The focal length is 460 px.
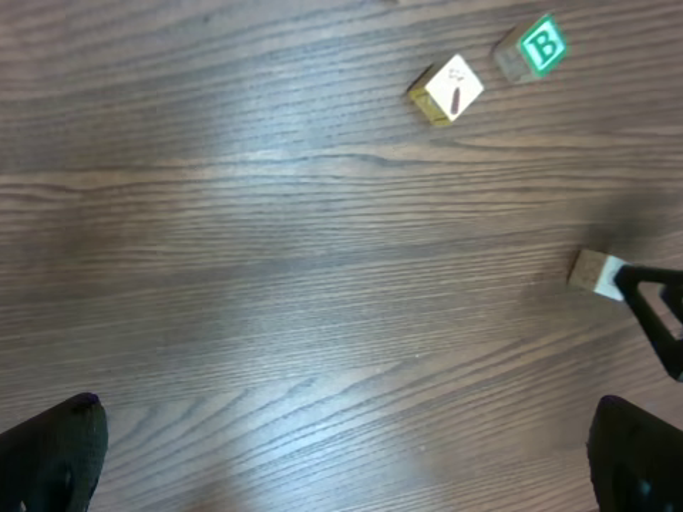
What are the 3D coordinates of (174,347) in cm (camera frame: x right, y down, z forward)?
(-11.3, 6.2, 31.1)

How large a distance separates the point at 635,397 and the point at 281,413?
0.33 metres

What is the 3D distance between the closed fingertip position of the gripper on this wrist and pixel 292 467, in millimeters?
290

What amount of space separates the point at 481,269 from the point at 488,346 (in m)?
0.07

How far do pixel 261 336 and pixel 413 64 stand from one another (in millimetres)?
214

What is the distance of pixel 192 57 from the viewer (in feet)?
0.91

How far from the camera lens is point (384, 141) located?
0.32 m

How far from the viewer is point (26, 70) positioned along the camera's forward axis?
0.26 metres

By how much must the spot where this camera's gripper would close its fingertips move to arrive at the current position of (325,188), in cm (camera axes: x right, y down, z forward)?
(-1.0, -8.0, 21.9)

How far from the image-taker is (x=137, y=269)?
294 millimetres

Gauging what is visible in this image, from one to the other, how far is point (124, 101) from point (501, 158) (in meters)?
0.26

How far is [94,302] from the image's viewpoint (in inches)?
11.47

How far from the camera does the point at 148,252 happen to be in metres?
0.29

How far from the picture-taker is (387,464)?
0.38 meters

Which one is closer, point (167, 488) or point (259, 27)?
point (259, 27)

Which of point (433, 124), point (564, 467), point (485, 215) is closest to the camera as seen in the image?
point (433, 124)

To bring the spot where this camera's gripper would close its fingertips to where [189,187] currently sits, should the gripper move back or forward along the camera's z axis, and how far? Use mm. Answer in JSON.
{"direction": "forward", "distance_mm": 197}

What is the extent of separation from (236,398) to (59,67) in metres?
0.24

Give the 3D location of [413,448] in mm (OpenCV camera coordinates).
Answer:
(59, 158, 378)

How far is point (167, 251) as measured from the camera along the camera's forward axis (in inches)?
11.67

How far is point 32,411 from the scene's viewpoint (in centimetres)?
29.5

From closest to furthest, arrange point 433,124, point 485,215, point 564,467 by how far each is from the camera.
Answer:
1. point 433,124
2. point 485,215
3. point 564,467

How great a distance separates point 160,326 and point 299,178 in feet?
0.44

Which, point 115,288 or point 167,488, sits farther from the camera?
point 167,488

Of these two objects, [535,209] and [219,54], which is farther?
[535,209]

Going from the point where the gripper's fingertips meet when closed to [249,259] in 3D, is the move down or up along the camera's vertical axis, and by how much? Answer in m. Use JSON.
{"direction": "up", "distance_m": 0.032}

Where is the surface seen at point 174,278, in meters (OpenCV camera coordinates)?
(-0.109, 0.014, 0.301)
